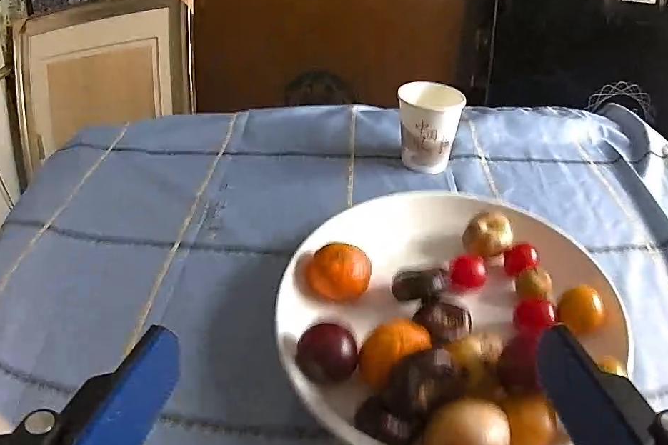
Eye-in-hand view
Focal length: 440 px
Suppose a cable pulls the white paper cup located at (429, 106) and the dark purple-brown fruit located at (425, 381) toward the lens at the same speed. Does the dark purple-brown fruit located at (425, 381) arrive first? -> Yes
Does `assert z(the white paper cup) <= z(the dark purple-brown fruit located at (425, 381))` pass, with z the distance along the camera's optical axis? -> No
